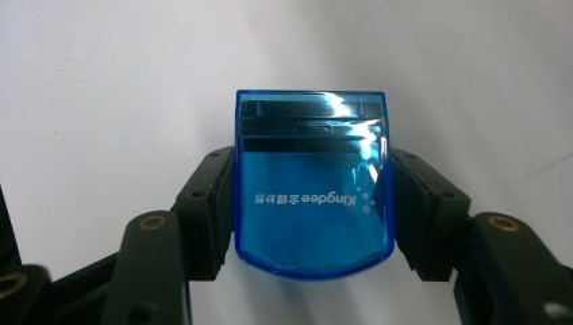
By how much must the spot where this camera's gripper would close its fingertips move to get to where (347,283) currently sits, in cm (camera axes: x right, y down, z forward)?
(1.7, 4.4, 0.9)

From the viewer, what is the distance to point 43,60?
142 mm

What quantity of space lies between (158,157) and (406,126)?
0.114 m

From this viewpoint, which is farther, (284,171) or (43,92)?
(43,92)

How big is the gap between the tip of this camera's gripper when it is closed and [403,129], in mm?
55

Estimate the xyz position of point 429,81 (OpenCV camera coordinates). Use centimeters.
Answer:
(6.8, -3.8, 14.0)

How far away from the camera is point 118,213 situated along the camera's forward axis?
0.416ft

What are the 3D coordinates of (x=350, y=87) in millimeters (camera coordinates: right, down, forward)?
(31, -35, 139)

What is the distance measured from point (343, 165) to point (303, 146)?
0.012m

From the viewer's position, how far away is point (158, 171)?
13.1 centimetres

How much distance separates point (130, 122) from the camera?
13.5 centimetres

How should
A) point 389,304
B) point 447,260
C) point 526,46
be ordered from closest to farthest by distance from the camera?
point 447,260
point 389,304
point 526,46

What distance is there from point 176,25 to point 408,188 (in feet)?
0.439

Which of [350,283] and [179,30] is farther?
[179,30]

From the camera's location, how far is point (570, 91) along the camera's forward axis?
13.8 centimetres

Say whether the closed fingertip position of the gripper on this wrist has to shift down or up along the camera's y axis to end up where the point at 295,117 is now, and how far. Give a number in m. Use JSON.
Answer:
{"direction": "up", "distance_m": 0.019}

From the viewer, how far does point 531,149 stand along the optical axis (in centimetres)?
13.2

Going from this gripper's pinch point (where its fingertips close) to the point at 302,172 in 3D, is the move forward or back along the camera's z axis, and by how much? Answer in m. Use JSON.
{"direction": "back", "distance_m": 0.031}

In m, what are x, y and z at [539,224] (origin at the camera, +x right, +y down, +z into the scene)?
(0.109, 0.027, 0.126)

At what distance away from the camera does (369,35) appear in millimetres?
145

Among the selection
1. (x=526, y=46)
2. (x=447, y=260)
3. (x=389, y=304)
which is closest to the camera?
(x=447, y=260)

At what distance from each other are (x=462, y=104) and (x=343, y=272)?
10.6 centimetres

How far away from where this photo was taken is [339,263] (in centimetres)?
7.7

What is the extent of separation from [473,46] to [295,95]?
0.371ft

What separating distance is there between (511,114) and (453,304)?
0.294ft

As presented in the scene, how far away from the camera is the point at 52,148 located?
13.3cm

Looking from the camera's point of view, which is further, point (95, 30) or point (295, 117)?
point (95, 30)
